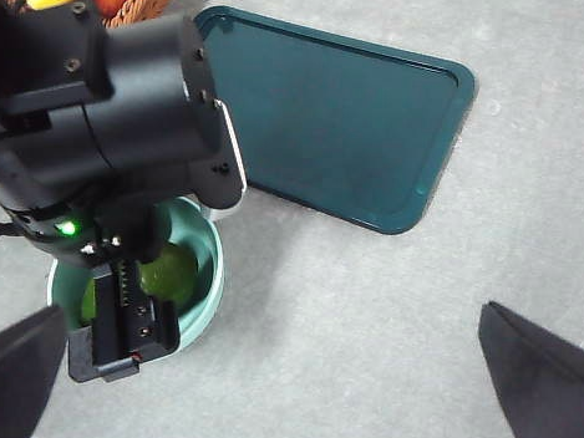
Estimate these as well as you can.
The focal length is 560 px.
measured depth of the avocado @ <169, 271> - 0.37 meters
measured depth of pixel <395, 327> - 0.39 meters
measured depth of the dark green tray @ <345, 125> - 0.46 meters
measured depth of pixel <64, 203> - 0.25 meters
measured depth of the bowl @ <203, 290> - 0.39 meters
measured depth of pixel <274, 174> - 0.45 meters
